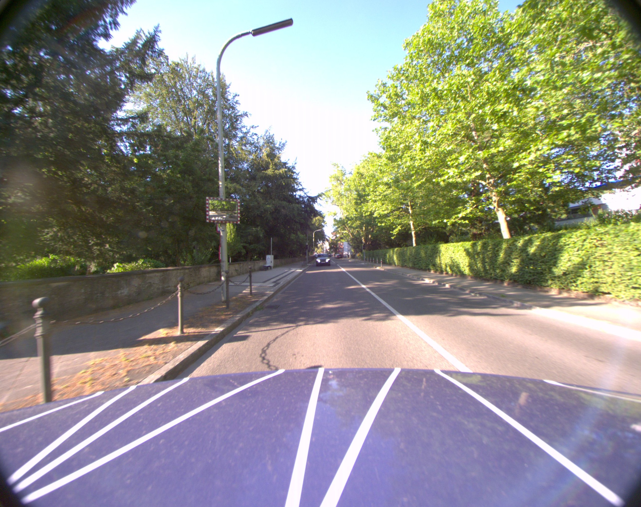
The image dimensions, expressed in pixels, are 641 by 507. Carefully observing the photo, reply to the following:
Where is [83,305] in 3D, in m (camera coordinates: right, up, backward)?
(-5.53, -1.14, -5.23)

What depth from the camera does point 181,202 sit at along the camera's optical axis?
10158 millimetres

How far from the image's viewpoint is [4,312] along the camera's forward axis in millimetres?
3939

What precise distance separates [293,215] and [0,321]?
23.8 m

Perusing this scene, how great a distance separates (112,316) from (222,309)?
259 cm

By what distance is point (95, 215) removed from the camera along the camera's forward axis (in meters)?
6.43

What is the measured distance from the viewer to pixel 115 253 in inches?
284

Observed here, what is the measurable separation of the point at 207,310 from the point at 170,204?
19.0 ft

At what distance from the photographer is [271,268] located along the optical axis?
67.3ft

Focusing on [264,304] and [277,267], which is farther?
[277,267]

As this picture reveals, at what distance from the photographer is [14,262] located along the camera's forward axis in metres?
5.61

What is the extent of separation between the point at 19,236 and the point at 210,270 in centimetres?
620

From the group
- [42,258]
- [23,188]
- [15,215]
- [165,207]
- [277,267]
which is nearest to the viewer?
[15,215]

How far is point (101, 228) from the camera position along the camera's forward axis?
6.84 meters

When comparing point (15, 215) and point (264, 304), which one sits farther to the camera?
point (264, 304)

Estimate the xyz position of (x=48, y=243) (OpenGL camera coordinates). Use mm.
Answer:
(-7879, 353, -6485)

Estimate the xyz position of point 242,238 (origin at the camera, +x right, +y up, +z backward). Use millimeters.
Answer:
(-8232, 1799, -23328)

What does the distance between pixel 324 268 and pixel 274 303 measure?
16.0 meters

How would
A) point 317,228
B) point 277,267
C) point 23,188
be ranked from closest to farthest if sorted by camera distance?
point 23,188 → point 277,267 → point 317,228

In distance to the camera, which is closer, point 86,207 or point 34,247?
point 34,247

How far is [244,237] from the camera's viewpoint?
960 inches

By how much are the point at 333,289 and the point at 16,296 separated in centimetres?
868

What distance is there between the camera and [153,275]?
287 inches
